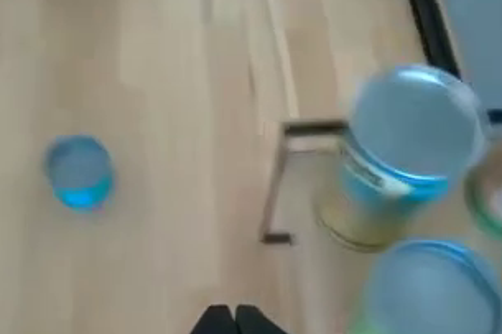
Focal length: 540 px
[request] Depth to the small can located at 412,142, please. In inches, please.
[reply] 10.4 in
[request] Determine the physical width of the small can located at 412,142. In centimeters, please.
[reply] 6.0 cm
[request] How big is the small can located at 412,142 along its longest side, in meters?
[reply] 0.111 m
